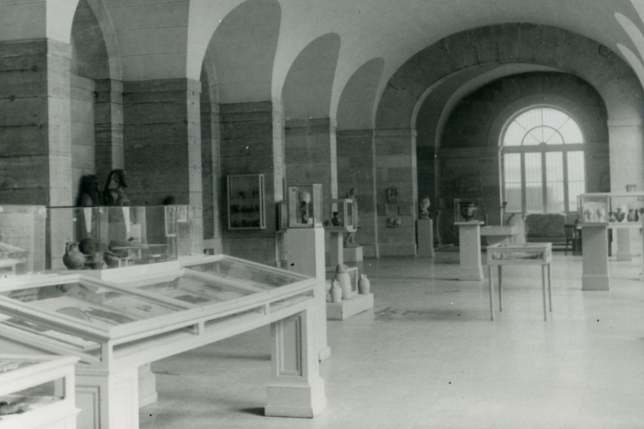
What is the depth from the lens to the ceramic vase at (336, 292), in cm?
1096.9
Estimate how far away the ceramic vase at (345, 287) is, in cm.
1130.5
